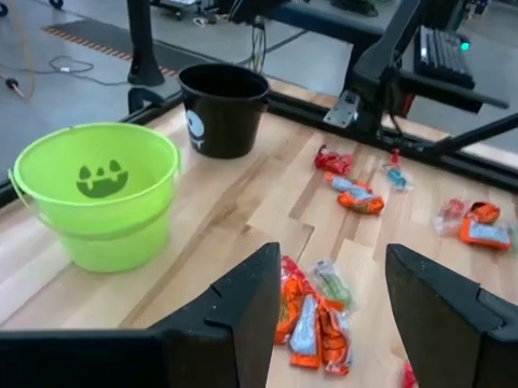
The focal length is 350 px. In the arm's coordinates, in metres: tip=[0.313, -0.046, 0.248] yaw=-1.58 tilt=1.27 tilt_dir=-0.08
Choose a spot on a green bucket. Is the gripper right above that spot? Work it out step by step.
Green bucket: at (97, 171)
Where the gripper would land: below the picture
Error right in the picture ≈ -0.225 m
Error up in the picture ≈ 0.281 m
Picture right, in the arm's axes = (cos(yaw), sin(yaw)) = (cos(-1.58), sin(-1.58)) = (-0.009, -1.000)
Picture up, in the arm's axes = (-sin(yaw), cos(yaw)) = (1.000, -0.009)
Move = error right × picture right + error up × picture up = -0.225 × (-0.009, -1.000) + 0.281 × (1.000, -0.009) = (0.283, 0.222) m
New position = tip + move = (0.313, -0.046) + (0.283, 0.222) = (0.596, 0.176) m
Length of the move = √(0.283² + 0.222²) = 0.360 m
Lined up (within 0.02 m)? 0.360 ≥ 0.02, so no
